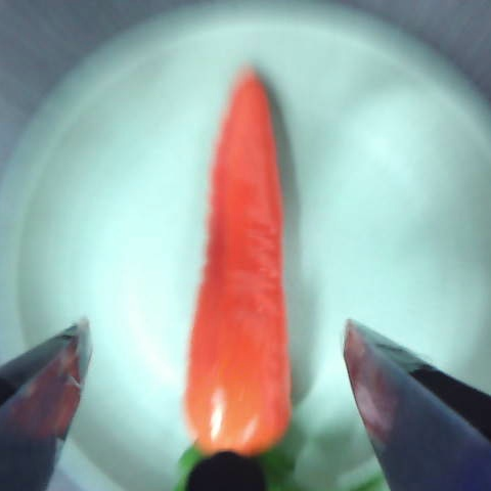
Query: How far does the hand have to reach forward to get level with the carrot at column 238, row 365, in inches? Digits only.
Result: 0.7
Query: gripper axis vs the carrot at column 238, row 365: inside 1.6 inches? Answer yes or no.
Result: Yes
